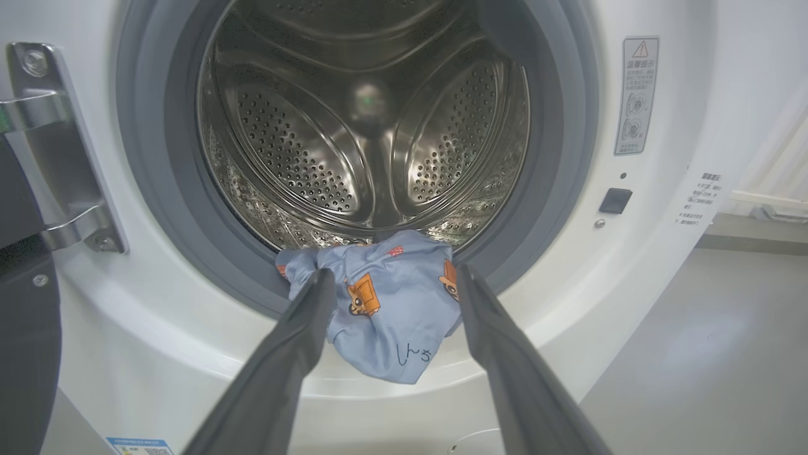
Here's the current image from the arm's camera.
I need to know which of the drum and the grey label is farther from the camera. Reply in plain English.
The more distant is the drum.

Distance from the gasket to the grey label? Reply in plain English.
It's about 68 mm.

Estimate the physical length of the grey label from the picture. Reply in plain English.
Roughly 83 mm at its longest.

